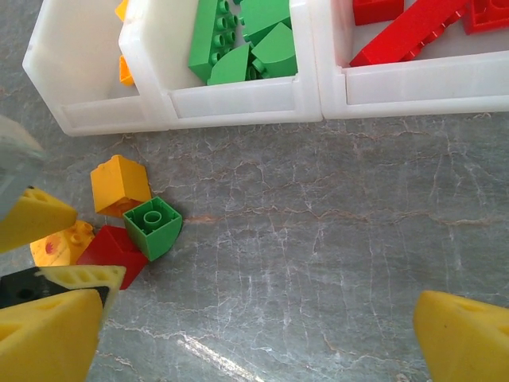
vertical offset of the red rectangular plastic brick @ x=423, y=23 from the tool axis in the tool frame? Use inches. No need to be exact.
For the arm to point straight at the red rectangular plastic brick @ x=423, y=23, its up/down shift in gripper coordinates is 3in up.
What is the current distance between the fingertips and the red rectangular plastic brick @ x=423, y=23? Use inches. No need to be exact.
From the end effector fingertips to the red rectangular plastic brick @ x=423, y=23 it is 7in.
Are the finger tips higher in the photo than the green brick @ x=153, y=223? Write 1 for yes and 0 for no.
0.
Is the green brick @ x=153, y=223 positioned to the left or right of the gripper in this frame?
Compared with the jaws, the green brick @ x=153, y=223 is off to the left.
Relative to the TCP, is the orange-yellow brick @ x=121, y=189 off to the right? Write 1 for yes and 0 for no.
0
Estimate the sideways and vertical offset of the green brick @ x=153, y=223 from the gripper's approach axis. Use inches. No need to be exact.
The sideways and vertical offset from the gripper's axis to the green brick @ x=153, y=223 is 3in left and 2in down.
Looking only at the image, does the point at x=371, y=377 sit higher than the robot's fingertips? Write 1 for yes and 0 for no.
0.
